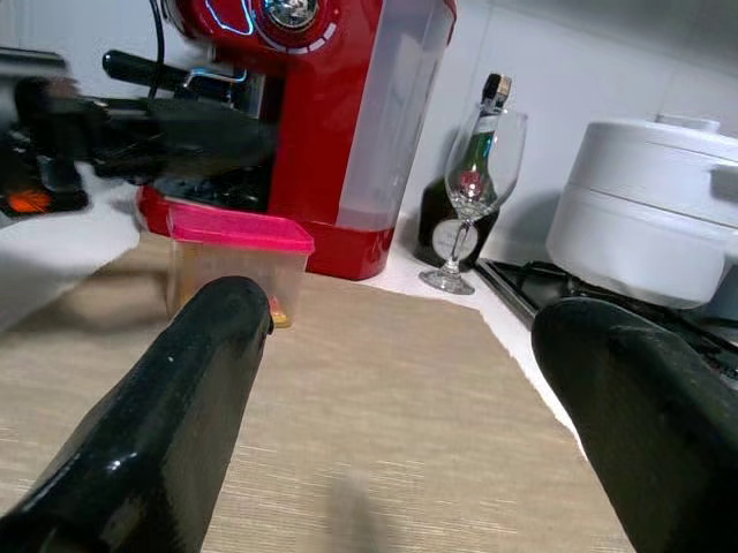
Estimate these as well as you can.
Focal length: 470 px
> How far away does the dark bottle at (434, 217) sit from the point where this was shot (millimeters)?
595 mm
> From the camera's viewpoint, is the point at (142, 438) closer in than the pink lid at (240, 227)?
yes
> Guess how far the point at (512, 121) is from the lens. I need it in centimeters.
49.3 cm
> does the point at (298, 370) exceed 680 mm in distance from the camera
no
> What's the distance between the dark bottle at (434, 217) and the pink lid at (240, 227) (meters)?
0.336 m
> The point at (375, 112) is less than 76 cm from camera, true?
yes
